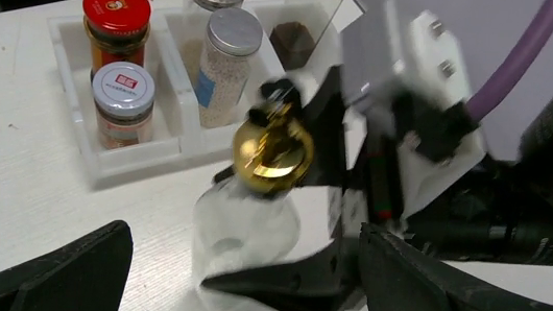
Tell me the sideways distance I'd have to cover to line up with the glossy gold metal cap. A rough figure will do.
right by 1 cm
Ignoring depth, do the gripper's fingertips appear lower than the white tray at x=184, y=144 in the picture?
yes
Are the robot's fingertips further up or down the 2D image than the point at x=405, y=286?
up
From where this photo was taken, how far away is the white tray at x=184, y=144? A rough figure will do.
47 cm
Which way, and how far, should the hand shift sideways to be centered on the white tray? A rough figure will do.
left by 8 cm
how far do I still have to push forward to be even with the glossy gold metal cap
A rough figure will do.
4 cm
